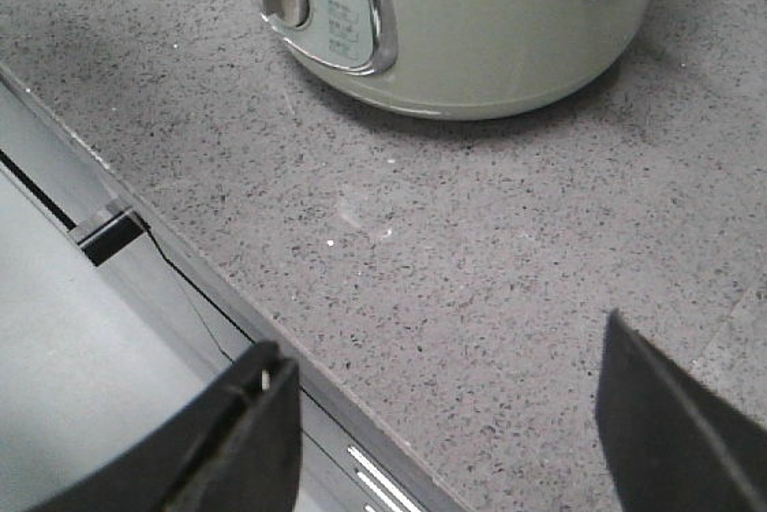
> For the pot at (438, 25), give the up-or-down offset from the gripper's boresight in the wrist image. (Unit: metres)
up by 0.04
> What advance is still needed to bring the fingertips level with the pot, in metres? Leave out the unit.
0.23
